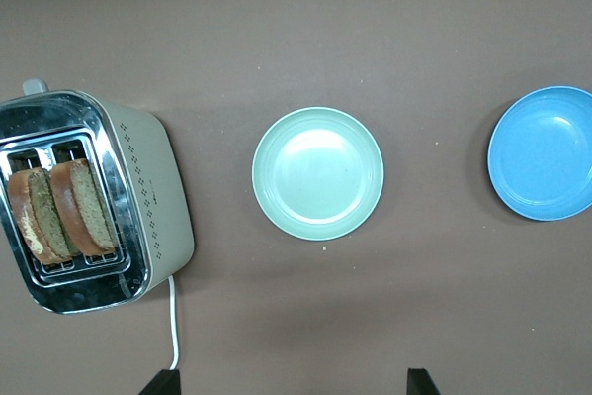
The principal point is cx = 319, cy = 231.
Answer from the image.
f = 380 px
### Please determine the vector pointing from the gripper's fingertips to the toaster, with components in cm along the camera axes (x right, y down, z forward).
[-28.2, -17.4, 24.7]

### Determine where the slice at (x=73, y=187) lies with respect to the gripper's fingertips, reporting x, y, z in cm with camera axes x right, y down, z forward.
[-23.9, -10.7, 22.1]

